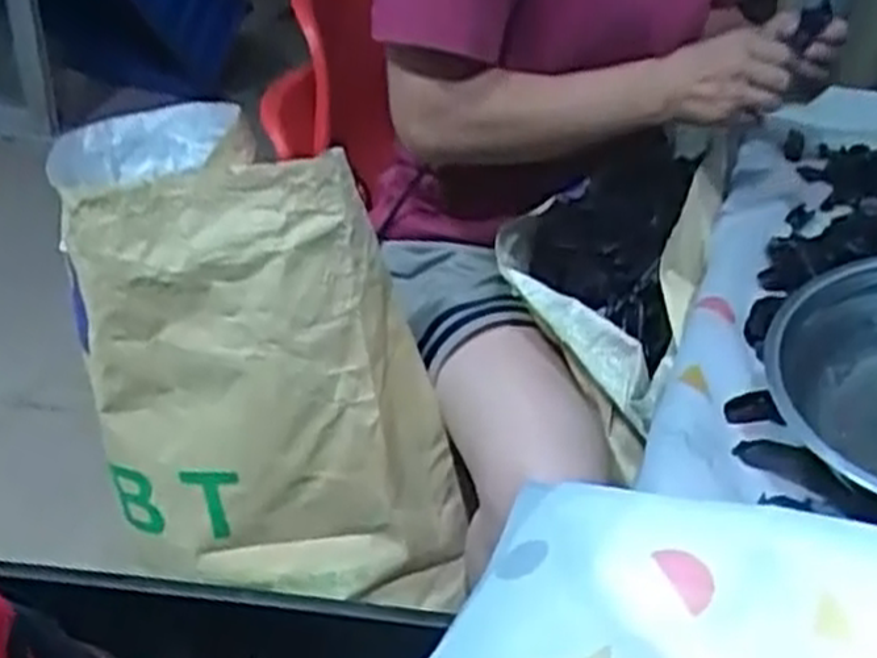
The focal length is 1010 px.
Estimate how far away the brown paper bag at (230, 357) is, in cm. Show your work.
Edges: (198, 103), (310, 595)
Actual size ≈ 41.1 cm
Apparent size = √((310 − 198)² + (595 − 103)²) = 505 px
Depth = focal length × actual size / apparent size = 1010 × 41.1 / 505 = 82.2 cm
